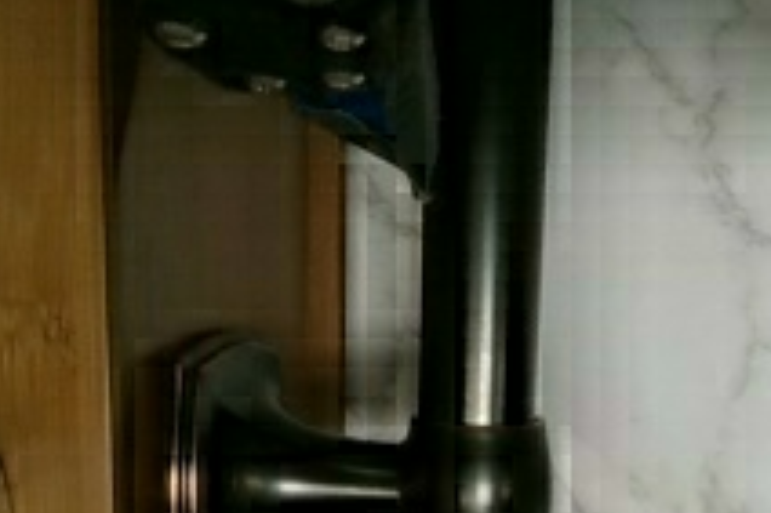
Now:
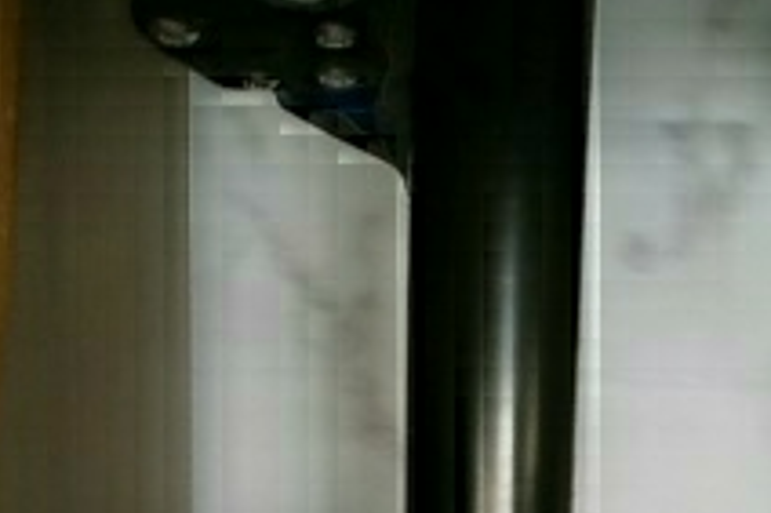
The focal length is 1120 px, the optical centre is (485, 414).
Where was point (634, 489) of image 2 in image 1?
out of view
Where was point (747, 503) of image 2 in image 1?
out of view
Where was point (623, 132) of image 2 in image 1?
out of view
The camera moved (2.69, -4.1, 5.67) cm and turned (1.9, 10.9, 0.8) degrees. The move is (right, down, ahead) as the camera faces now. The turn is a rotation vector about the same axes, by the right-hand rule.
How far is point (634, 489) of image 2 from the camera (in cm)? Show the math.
Same point in image 1: out of view, so can't triangulate
Depth by eye ≈ 21.9 cm
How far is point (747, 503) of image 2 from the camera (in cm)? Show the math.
Same point in image 1: out of view, so can't triangulate
Depth by eye ≈ 21.9 cm
